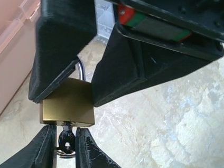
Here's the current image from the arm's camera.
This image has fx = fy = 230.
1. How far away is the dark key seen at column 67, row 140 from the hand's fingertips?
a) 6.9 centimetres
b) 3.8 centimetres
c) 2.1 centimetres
c)
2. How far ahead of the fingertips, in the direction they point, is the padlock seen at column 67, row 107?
0.6 centimetres.
